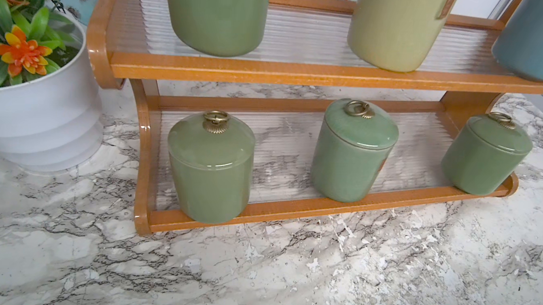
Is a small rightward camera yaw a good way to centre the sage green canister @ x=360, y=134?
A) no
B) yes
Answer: B
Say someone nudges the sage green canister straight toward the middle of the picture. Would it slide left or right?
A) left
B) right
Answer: A
